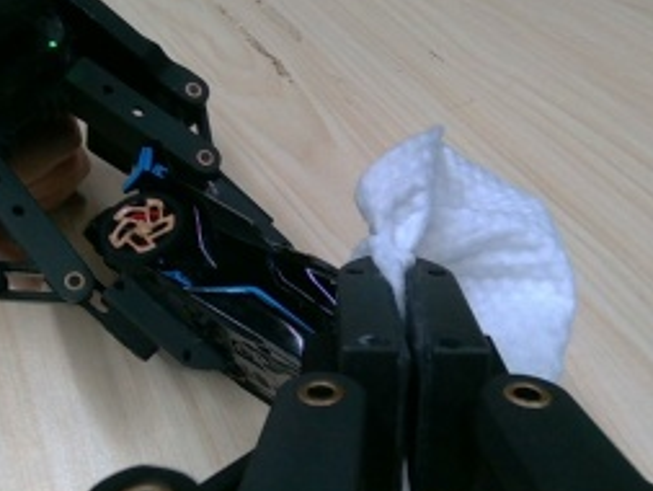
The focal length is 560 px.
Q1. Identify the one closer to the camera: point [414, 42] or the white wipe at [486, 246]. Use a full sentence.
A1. Of the two, point [414, 42] and the white wipe at [486, 246], the one nearest the camera is the white wipe at [486, 246].

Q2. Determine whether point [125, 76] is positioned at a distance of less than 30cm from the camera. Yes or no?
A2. yes

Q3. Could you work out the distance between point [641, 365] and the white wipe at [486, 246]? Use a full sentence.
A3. Measured in 3D, the distance from point [641, 365] to the white wipe at [486, 246] is 11.4cm.

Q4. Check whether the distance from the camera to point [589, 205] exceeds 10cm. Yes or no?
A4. yes

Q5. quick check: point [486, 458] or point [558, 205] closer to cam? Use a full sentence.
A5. When point [486, 458] and point [558, 205] are compared by distance to the camera, the closer is point [486, 458].

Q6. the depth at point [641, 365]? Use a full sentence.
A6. In this image, the depth of point [641, 365] is roughly 18.5cm.

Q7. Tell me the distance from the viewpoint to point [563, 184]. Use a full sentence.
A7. The camera is separated from point [563, 184] by 24.3cm.

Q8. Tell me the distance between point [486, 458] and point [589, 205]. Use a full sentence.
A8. The Euclidean distance from point [486, 458] to point [589, 205] measures 19.6cm.

